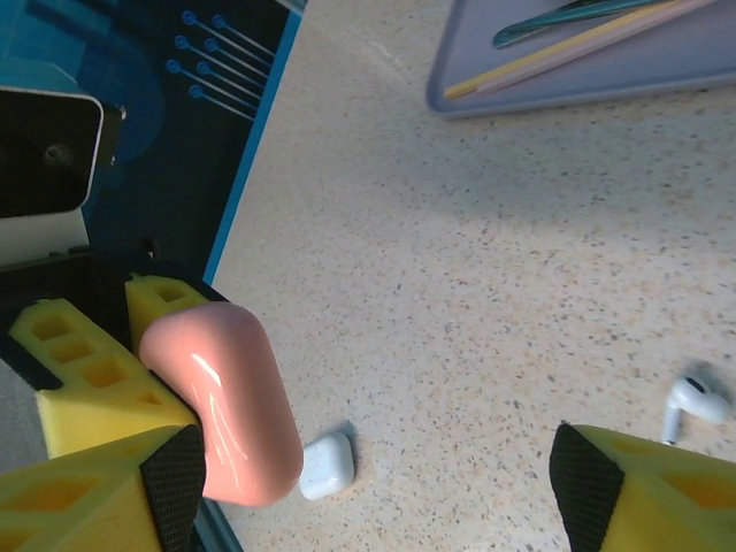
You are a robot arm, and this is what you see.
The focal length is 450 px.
Q: Which half of the photo could you skip when looking for the part of the tray near column 685, row 52, right or left?
A: left
Q: Would a gripper entering from the right border of the photo reach the tray near column 685, row 52 sooner than one entering from the left border?
A: yes
Q: Poking the earbud near column 691, row 396 so it moves toward the image's vertical centre line: left or right side?
A: right
Q: Which side of the earbud near column 691, row 396 is its near side to the gripper, right or left, as the camera sees it?
A: left
